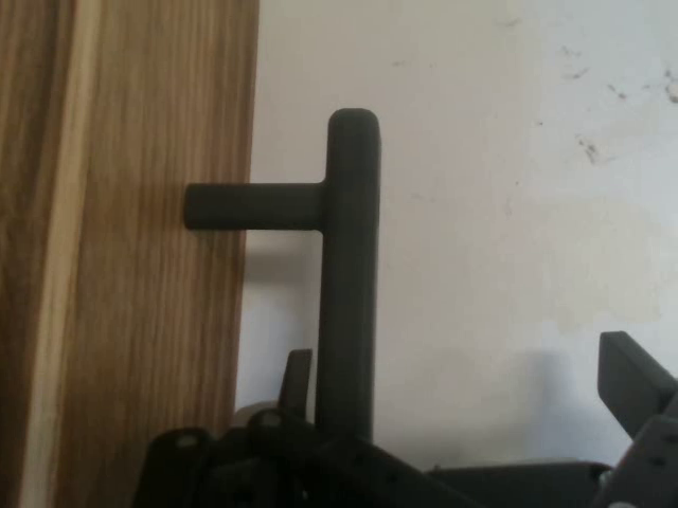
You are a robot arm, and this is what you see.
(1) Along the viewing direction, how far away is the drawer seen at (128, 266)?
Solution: 15.3 cm
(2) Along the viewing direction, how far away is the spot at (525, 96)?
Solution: 24.4 cm
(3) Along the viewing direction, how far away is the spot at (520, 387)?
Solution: 22.7 cm
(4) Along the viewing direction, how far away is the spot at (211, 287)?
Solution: 21.1 cm
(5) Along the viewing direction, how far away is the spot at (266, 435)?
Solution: 11.9 cm
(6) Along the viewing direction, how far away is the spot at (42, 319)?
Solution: 12.4 cm
